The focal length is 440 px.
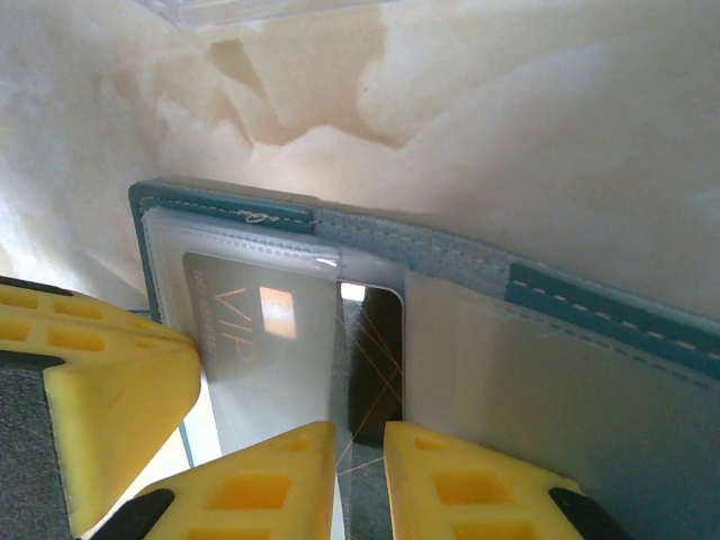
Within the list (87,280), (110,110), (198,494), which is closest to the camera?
(198,494)

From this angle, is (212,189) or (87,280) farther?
(87,280)

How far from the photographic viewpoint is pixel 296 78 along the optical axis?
82 mm

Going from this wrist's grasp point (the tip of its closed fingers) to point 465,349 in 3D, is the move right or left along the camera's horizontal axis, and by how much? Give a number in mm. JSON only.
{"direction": "right", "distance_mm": 24}

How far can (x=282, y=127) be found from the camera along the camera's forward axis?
0.088 m

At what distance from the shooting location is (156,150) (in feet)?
0.361

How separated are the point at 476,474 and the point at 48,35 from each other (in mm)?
145

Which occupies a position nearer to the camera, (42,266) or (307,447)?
(307,447)

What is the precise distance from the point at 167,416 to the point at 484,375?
73mm

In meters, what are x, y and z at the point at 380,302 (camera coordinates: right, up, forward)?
(0.005, -0.007, 0.108)

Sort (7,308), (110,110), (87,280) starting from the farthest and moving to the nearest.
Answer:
(87,280)
(110,110)
(7,308)

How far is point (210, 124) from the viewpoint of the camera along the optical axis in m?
0.098

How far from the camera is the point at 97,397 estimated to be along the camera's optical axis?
0.080m

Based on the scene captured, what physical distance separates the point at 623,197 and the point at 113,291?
5.85 inches

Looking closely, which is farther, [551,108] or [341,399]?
[341,399]

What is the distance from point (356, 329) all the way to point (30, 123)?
0.119m

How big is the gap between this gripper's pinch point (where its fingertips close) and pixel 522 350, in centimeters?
3.9

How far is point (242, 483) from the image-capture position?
0.070m

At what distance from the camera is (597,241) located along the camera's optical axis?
6.6cm

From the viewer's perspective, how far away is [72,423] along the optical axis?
3.04 inches

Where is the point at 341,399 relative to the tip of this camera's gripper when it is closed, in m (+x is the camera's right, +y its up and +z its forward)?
(-0.006, 0.000, 0.030)

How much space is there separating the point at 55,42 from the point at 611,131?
0.436ft

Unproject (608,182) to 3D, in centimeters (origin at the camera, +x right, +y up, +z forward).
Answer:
(3.6, 1.3, 6.3)

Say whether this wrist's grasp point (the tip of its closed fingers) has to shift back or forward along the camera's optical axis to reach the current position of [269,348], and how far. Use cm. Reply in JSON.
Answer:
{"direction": "forward", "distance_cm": 3.6}

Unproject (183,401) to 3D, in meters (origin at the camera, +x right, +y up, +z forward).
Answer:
(-0.043, -0.030, 0.106)

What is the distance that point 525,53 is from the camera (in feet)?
0.204
